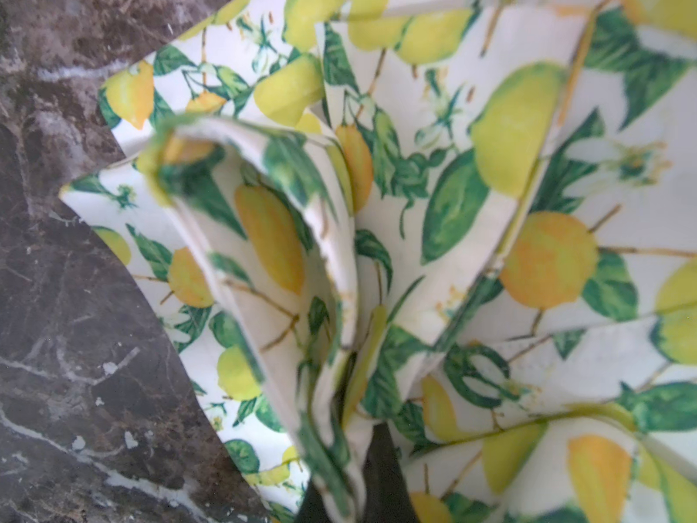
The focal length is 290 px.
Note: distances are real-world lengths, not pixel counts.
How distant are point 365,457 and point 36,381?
0.670 feet

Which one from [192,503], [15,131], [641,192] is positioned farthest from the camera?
[192,503]

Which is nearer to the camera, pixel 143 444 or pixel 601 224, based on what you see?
pixel 601 224

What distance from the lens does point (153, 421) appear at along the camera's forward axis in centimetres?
15.4

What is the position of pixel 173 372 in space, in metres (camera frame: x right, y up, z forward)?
(-0.084, -0.050, 0.144)

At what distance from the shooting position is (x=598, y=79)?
6.0 cm

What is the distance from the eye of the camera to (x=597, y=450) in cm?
7.6

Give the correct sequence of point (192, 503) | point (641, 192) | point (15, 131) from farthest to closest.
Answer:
point (192, 503) → point (15, 131) → point (641, 192)

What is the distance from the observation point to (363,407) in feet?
0.237

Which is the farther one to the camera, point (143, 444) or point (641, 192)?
point (143, 444)

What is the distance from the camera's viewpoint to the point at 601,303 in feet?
0.246

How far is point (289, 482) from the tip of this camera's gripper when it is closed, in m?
0.058

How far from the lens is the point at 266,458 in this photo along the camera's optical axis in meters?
0.127

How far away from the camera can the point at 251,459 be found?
128 mm

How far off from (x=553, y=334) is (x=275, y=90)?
0.357 ft

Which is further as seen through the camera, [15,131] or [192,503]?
[192,503]

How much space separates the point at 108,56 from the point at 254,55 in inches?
2.75

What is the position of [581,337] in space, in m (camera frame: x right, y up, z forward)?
(0.064, -0.020, 0.079)

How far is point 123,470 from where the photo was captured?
0.167m

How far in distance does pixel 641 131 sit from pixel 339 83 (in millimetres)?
71

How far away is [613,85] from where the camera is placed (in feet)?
0.195

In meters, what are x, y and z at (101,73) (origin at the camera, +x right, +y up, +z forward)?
(-0.100, 0.072, 0.122)

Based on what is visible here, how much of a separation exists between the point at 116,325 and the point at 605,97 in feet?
0.654

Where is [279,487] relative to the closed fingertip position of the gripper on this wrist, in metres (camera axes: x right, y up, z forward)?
(-0.032, -0.042, 0.035)

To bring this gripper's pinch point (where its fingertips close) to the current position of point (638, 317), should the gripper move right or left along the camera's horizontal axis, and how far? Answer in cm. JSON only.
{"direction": "right", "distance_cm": 7.2}

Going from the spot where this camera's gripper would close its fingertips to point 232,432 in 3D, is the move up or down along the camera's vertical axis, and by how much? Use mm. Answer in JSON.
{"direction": "down", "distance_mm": 18}

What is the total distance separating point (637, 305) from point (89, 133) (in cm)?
20.3
